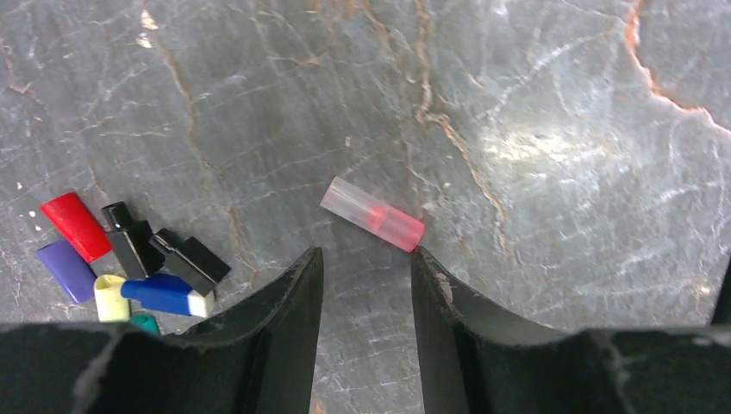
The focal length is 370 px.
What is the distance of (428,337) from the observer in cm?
9.8

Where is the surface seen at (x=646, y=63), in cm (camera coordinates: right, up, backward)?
(8.7, 4.5, -11.6)

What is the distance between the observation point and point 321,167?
14.3 centimetres

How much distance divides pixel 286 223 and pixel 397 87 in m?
0.070

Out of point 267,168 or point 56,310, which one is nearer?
point 267,168

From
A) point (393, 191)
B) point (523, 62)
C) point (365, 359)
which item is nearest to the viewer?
point (523, 62)

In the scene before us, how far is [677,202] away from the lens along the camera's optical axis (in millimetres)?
130

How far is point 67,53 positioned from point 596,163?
19.9cm

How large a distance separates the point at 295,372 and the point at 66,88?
0.145 m

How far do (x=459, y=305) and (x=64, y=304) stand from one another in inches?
8.19

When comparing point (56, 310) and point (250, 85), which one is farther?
point (56, 310)

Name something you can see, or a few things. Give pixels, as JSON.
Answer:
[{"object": "pink-and-clear cap", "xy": [372, 214]}]

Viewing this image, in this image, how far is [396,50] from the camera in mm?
124

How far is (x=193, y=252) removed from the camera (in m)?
0.157

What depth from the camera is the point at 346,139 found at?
5.42 inches

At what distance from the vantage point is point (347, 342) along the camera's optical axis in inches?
6.83

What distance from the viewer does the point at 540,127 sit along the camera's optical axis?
0.127 metres

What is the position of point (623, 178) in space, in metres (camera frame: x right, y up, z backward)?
(0.088, 0.011, -0.130)
